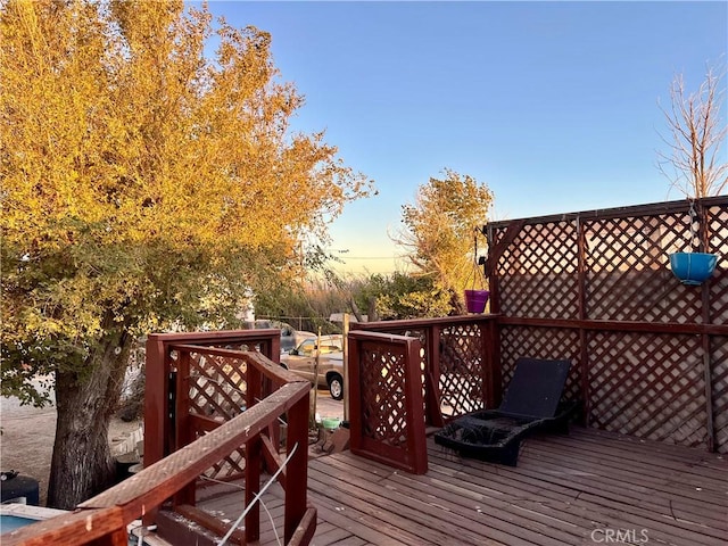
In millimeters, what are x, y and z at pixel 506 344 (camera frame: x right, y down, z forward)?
(1494, 744, 5047)

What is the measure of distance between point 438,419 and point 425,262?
851 cm

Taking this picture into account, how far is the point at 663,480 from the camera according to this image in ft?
10.3

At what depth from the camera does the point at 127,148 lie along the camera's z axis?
5.52m

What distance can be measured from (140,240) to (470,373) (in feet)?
12.7

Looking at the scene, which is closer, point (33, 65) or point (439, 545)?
point (439, 545)

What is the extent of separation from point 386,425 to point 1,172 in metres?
4.61

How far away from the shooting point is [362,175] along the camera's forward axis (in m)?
9.58

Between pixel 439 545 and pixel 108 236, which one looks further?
pixel 108 236

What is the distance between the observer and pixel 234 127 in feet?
21.9

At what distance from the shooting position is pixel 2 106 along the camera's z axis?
195 inches

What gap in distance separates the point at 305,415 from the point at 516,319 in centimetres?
357

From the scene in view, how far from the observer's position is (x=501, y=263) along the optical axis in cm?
514

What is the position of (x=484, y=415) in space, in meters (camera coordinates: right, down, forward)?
(1.08, 1.28, 4.32)

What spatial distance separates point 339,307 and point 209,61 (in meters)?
8.84

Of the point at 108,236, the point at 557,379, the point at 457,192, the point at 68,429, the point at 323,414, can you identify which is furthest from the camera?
the point at 457,192

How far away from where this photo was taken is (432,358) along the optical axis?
432 cm

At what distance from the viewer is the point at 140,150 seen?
5.77 m

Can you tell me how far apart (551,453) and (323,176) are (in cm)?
672

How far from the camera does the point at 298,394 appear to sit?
5.60 feet

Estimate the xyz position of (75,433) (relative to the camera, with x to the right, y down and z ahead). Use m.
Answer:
(-3.65, 2.04, 6.10)

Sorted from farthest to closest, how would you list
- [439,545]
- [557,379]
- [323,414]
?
[323,414] > [557,379] > [439,545]

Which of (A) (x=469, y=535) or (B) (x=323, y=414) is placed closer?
(A) (x=469, y=535)
